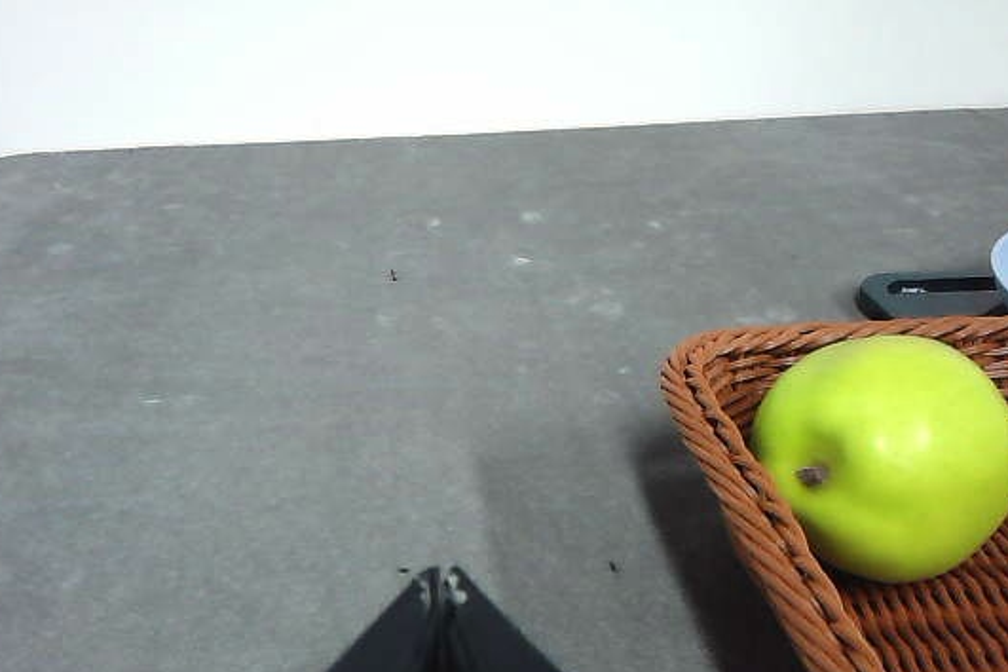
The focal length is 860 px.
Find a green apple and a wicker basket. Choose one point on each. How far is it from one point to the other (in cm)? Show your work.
Green apple: pixel (889, 441), depth ~ 23.3 cm
Wicker basket: pixel (923, 667), depth ~ 24.6 cm
Difference across the image ~ 6.7 cm
Depth difference = 24.6 - 23.3 = 1.3 cm
Straight-line distance = sqrt(difference across the image**2 + depth difference**2) = sqrt(6.7**2 + 1.3**2) = 6.8 cm
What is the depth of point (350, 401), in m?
0.395
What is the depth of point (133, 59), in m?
0.691
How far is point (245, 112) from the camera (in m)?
0.721
